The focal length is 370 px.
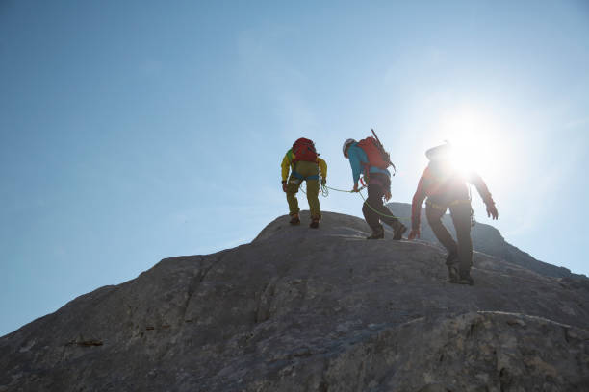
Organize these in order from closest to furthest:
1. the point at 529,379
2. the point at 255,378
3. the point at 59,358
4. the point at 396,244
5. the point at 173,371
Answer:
the point at 529,379
the point at 255,378
the point at 173,371
the point at 59,358
the point at 396,244

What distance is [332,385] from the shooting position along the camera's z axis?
3.62 m

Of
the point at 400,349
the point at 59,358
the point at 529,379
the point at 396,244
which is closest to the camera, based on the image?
the point at 529,379

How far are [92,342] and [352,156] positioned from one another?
772 centimetres

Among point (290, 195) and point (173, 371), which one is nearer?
point (173, 371)

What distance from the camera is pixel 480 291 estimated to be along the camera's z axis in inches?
268

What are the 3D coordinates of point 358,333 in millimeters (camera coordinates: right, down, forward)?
(860, 1856, 5008)

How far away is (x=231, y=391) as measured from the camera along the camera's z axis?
163 inches

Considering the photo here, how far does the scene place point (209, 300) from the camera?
7520 mm

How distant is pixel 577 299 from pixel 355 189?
563 cm

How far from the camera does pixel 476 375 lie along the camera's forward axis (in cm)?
307

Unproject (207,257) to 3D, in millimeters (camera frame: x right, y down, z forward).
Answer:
(-2248, 1577, 9617)

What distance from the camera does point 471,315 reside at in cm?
347

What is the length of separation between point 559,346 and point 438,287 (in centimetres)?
366

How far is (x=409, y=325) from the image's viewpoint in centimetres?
372

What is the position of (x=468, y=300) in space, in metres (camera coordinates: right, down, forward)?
(2.97, 1.78, 6.37)

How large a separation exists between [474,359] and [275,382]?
198 centimetres

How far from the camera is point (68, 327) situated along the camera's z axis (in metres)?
7.90

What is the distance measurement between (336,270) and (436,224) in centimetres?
236

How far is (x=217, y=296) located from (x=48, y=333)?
12.3ft

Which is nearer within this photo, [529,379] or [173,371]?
[529,379]

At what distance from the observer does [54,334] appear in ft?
25.6

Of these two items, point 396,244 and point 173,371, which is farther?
point 396,244
